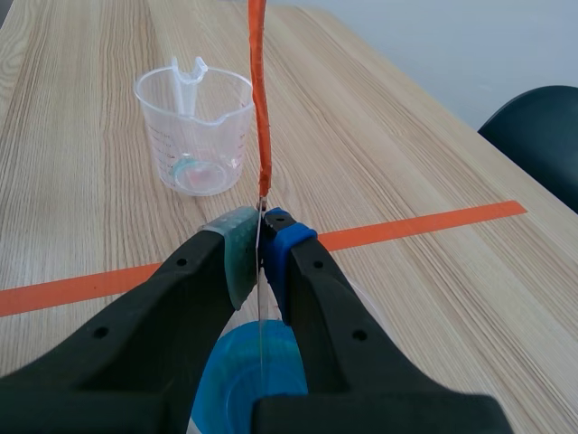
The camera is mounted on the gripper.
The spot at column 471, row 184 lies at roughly 41 cm from the camera.
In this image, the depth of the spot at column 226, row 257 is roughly 10 cm.
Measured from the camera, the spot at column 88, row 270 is 25 cm away.
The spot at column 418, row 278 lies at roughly 30 cm from the camera.
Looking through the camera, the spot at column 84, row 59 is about 46 cm away.
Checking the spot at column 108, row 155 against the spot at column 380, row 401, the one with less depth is the spot at column 380, row 401.
